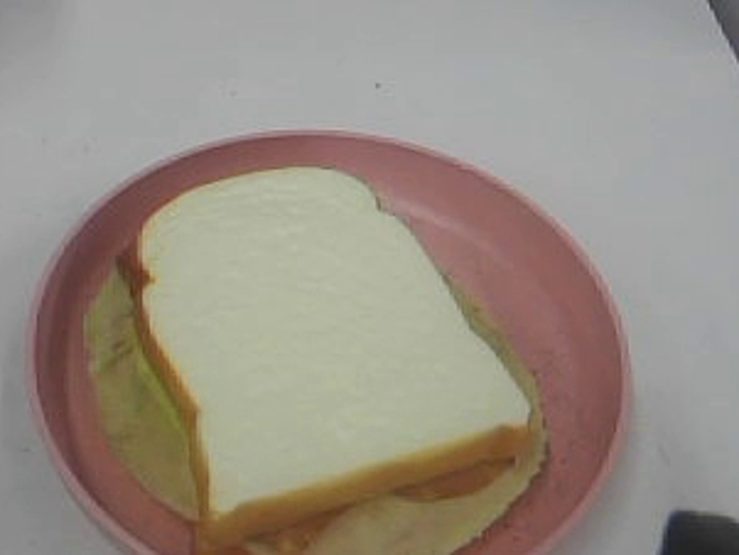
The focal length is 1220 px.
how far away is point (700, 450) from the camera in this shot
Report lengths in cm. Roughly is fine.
44 cm
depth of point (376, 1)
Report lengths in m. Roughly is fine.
0.61 m
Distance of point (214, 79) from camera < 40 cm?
No
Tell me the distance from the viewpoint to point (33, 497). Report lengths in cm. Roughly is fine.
40 cm
